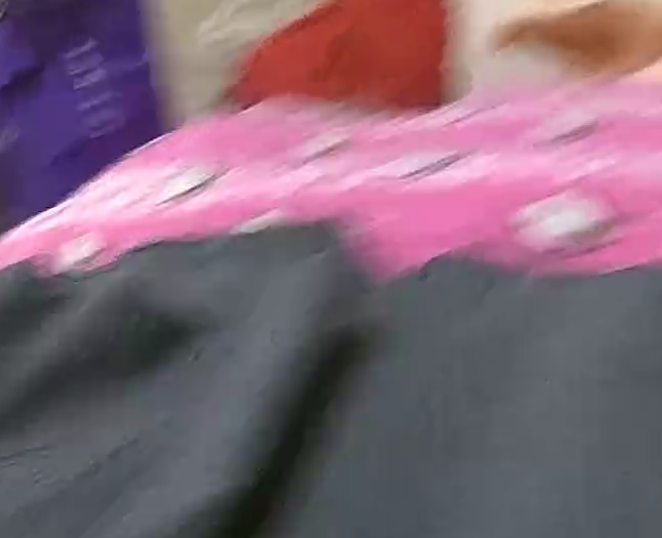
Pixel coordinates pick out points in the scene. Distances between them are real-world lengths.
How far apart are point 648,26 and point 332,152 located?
0.450 metres

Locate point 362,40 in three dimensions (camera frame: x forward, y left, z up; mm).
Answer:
(950, -39, 364)

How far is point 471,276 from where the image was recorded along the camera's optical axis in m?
0.284

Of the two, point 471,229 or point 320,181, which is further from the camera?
point 320,181

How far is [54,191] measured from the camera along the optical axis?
80.9cm

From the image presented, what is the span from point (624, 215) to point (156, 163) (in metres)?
0.400

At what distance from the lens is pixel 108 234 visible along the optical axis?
47.6 centimetres

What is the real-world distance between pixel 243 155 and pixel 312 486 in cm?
36.8

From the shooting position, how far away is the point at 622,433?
17.4 centimetres

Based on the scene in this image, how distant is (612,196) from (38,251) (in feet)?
1.442

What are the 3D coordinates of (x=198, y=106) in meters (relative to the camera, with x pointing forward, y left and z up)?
(1.270, 0.274, 0.349)

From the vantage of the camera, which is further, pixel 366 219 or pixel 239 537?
pixel 366 219

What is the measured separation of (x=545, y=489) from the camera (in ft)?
0.539

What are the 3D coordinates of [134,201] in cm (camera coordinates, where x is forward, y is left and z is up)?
(50.5, 16.0, 6.2)

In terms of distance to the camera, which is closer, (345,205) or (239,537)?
(239,537)

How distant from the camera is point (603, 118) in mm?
413

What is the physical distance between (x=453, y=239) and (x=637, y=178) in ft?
0.372

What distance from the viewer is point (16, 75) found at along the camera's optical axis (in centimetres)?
75.7

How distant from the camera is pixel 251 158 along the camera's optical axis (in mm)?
504

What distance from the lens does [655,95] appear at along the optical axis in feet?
1.443

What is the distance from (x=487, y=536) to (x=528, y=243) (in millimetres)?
183

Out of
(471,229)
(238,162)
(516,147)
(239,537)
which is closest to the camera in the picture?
(239,537)

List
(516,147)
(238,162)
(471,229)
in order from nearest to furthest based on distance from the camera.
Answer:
(471,229)
(516,147)
(238,162)
